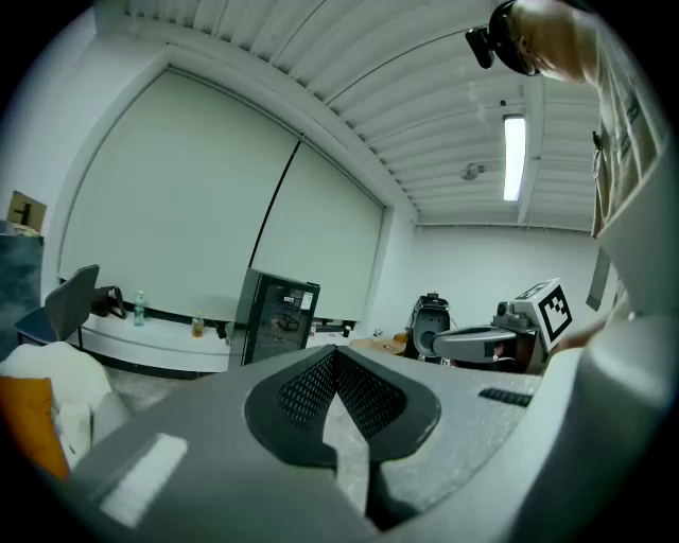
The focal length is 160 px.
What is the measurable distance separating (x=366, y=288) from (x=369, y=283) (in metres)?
0.101

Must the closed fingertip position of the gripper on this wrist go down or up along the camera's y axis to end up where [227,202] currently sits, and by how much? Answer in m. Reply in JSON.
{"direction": "up", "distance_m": 0.613}

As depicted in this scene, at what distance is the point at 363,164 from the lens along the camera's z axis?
1.900 meters

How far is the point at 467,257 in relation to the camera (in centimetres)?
243.6

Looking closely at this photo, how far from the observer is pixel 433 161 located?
1693 millimetres

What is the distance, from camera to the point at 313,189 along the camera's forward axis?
1705mm

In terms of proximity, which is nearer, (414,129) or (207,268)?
(207,268)

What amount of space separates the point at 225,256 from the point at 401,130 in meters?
2.231

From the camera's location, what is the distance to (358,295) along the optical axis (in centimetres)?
234.3

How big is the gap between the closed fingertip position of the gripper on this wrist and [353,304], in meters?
2.254

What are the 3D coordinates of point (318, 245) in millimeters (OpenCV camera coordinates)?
(-222, -267, 1831)

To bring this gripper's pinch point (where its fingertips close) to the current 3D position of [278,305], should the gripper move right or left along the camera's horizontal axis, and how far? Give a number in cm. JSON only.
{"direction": "left", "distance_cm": 32.9}

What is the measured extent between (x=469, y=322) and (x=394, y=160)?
9.265 feet

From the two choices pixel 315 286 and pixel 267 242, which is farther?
pixel 267 242

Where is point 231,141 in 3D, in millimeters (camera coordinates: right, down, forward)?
(-942, -1131, 1040)

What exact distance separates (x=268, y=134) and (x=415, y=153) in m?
1.742

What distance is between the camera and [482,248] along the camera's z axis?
228.0 cm

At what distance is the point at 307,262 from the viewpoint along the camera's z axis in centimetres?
175.4

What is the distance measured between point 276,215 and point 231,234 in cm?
46.7

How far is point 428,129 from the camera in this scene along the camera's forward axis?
1273mm

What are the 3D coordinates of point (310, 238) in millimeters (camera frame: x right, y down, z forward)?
(-308, -340, 1749)

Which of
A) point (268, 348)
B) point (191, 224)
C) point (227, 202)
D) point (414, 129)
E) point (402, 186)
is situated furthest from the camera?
point (402, 186)

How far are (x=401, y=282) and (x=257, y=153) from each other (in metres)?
2.895

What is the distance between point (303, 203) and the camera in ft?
5.418

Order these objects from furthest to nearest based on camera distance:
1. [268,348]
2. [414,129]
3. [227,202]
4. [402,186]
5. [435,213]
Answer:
[435,213]
[402,186]
[414,129]
[227,202]
[268,348]

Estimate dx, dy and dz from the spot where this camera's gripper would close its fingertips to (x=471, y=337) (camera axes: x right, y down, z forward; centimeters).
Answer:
(14.3, 2.5, 3.2)

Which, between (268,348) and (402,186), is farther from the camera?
(402,186)
